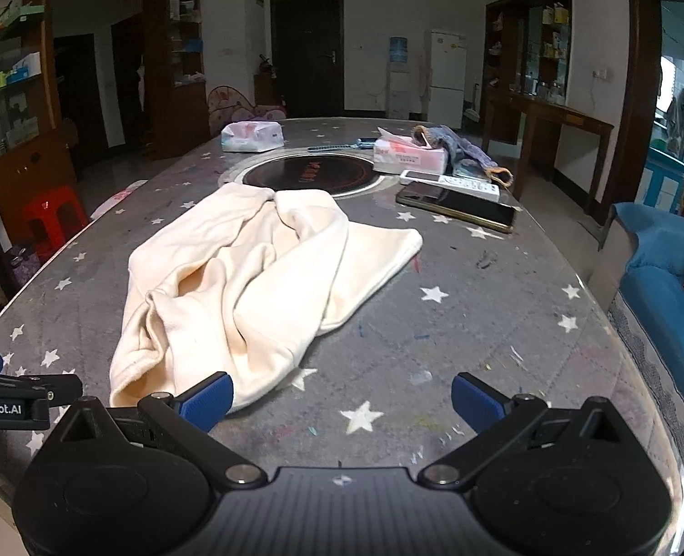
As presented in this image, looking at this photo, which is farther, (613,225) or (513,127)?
(513,127)

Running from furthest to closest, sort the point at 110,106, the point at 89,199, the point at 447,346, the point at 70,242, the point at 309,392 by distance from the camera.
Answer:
the point at 110,106 → the point at 89,199 → the point at 70,242 → the point at 447,346 → the point at 309,392

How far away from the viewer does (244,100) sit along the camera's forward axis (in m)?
3.669

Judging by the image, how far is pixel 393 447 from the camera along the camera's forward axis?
178 millimetres

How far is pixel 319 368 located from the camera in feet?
0.746

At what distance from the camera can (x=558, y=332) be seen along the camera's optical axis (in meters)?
0.249

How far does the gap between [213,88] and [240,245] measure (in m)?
4.362

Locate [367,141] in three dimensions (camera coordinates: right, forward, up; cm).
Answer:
(5.5, 68.9, 29.6)

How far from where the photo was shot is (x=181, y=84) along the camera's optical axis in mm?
3143

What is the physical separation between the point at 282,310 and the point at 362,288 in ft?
0.258

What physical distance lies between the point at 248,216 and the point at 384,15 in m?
4.931

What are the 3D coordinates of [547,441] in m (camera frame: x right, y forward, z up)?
(0.056, 0.072, -0.044)

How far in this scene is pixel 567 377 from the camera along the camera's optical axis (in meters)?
0.209

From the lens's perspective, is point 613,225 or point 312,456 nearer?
point 312,456

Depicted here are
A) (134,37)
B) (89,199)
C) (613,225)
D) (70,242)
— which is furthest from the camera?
(134,37)

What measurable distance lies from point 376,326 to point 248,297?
0.328 ft

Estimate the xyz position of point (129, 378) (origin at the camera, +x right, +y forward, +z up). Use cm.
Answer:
(-13.1, 17.1, -6.0)

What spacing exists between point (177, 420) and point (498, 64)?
512.9 centimetres

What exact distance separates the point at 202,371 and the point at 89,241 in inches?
14.62

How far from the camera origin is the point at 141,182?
3.563ft

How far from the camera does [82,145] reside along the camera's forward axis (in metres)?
3.293

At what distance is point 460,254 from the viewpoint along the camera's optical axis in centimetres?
34.8

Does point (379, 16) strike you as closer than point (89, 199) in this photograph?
No
